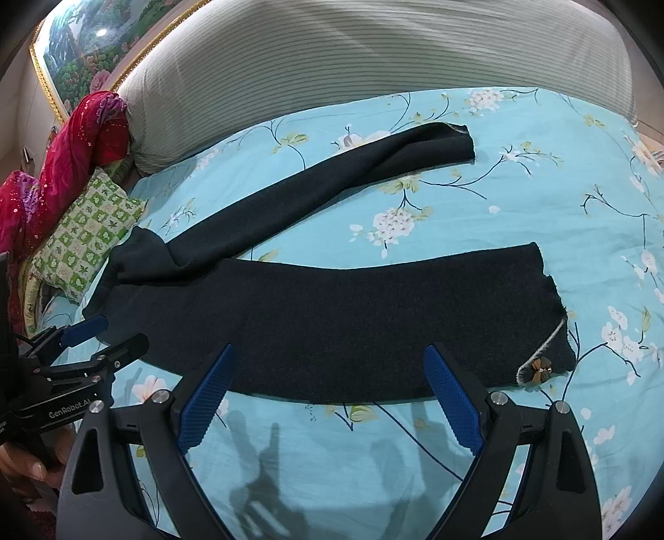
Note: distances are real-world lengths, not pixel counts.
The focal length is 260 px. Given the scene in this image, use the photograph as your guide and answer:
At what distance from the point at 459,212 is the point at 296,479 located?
265mm

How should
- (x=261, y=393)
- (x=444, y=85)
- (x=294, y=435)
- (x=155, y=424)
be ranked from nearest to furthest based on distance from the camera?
(x=155, y=424) < (x=294, y=435) < (x=261, y=393) < (x=444, y=85)

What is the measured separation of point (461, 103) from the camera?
0.308 metres

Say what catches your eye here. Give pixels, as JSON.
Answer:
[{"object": "small butterfly ornament", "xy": [541, 369]}]

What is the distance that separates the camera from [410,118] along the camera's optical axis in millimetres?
331

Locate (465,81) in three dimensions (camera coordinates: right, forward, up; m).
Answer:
(0.245, 0.311, 0.343)

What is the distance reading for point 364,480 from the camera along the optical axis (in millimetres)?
114

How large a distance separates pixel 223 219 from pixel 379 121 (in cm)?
28.2

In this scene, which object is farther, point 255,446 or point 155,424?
point 255,446

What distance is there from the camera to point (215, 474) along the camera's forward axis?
5.58 inches

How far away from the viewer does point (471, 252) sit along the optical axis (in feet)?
0.593

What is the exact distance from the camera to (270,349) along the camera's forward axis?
0.200 metres

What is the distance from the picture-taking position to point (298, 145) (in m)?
0.377

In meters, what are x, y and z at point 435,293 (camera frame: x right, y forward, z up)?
(0.078, 0.175, -0.016)

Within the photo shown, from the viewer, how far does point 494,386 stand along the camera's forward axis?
0.392 ft

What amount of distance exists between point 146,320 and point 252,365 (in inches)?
7.68

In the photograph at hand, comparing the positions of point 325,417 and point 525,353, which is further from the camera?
point 325,417

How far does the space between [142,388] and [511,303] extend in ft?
1.180
